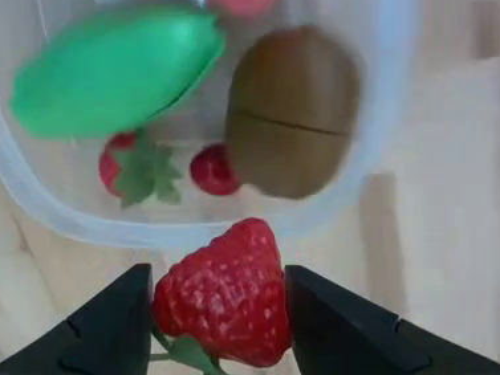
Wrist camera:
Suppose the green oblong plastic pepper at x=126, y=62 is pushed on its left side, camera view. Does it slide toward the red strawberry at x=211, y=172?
Yes.
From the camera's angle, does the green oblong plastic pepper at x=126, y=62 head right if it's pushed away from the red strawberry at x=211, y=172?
No.
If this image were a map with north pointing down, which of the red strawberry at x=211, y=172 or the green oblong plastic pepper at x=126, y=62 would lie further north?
The red strawberry.
